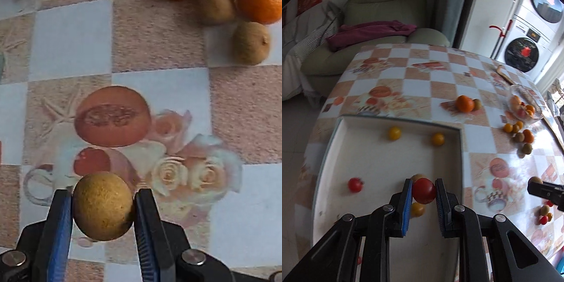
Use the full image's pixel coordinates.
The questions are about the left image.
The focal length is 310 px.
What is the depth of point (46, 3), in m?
0.245
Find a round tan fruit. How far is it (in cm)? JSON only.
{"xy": [103, 205], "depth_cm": 10.4}
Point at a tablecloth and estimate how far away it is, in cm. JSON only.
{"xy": [260, 106], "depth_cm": 17.6}
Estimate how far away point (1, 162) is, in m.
0.227
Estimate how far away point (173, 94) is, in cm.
19.5
